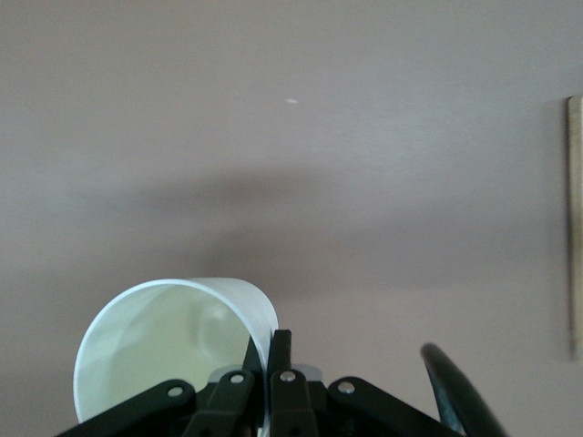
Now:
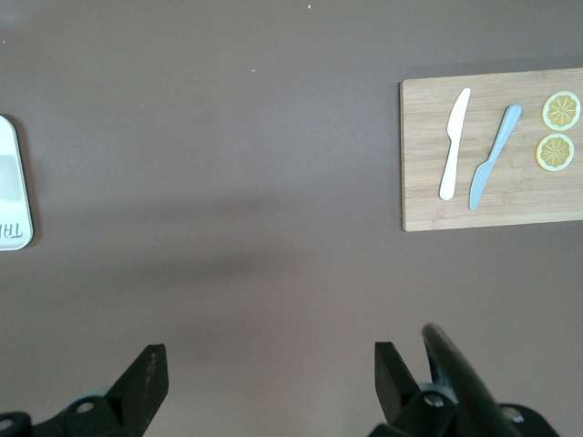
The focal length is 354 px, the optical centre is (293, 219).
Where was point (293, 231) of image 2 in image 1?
[374, 371]
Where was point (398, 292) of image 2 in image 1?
out of view
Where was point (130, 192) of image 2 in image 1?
hidden
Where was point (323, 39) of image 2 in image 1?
[416, 32]
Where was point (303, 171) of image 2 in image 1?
[388, 271]
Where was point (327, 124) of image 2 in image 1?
[429, 186]
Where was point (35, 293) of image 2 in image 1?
out of view
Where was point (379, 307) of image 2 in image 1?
out of view
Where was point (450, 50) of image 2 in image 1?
out of view
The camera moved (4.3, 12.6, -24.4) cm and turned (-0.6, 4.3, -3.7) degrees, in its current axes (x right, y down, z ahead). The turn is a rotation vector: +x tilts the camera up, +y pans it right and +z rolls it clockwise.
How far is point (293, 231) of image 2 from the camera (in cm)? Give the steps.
Same point in image 1: (374, 371)
Lens distortion: small
Without the rotation = (374, 371) rotated by (0.6, -4.3, 3.7) degrees = (337, 369)
Shift in y = 369 - 231 = 138 px
Pixels from centre = 369 - 219 = 150 px
Depth = (focal length * move down - pixels from centre * move ahead) / shift = (354 * 12.6 - 150 * (-24.4)) / 138 = (4460.4 - (-3660)) / 138 = 8120.4 / 138 = 58.8 cm
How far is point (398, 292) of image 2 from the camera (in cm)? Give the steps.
Same point in image 1: out of view, so can't triangulate
Estimated depth: about 60.1 cm
